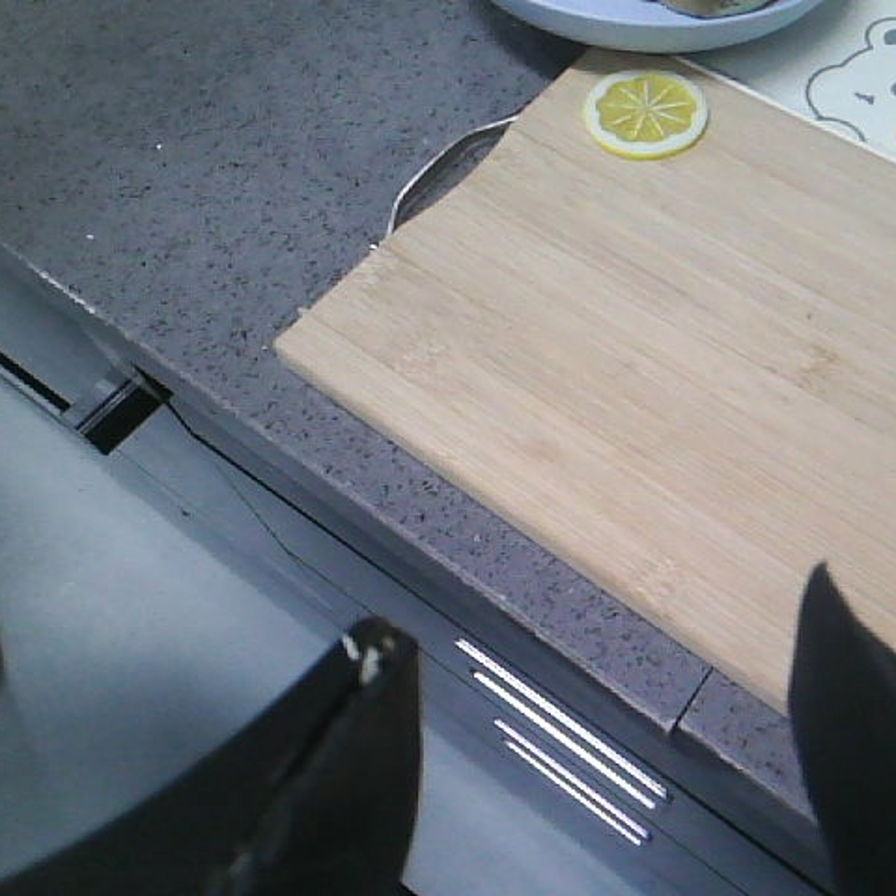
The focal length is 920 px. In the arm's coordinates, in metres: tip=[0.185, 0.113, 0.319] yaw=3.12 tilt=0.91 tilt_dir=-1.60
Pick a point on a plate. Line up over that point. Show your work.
Plate: at (646, 32)
Going straight down, the gripper lands at: (606, 865)
Error right in the picture ≈ 0.030 m
Error up in the picture ≈ 0.347 m
Picture right, in the arm's axes = (cos(yaw), sin(yaw)) = (cos(3.12), sin(3.12)) = (-1.000, 0.022)
Picture up, in the arm's axes = (-sin(yaw), cos(yaw)) = (-0.022, -1.000)
Move = error right × picture right + error up × picture up = 0.030 × (-1.000, 0.022) + 0.347 × (-0.022, -1.000) = (-0.038, -0.346) m
Goal = tip + move = (0.185, 0.113) + (-0.038, -0.346) = (0.147, -0.233) m
Length of the move = √((-0.038)² + (-0.346)²) = 0.348 m
Lined up to begin with (within 0.02 m)? 0.348 ≥ 0.02, so no
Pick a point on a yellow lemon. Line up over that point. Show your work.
Yellow lemon: at (643, 112)
Going straight down, the gripper lands at: (606, 865)
Error right in the picture ≈ 0.027 m
Error up in the picture ≈ 0.319 m
Picture right, in the arm's axes = (cos(yaw), sin(yaw)) = (cos(3.12), sin(3.12)) = (-1.000, 0.022)
Picture up, in the arm's axes = (-sin(yaw), cos(yaw)) = (-0.022, -1.000)
Move = error right × picture right + error up × picture up = 0.027 × (-1.000, 0.022) + 0.319 × (-0.022, -1.000) = (-0.034, -0.318) m
Goal = tip + move = (0.185, 0.113) + (-0.034, -0.318) = (0.151, -0.205) m
Length of the move = √((-0.034)² + (-0.318)²) = 0.320 m
Lined up to begin with (within 0.02 m)? 0.320 ≥ 0.02, so no
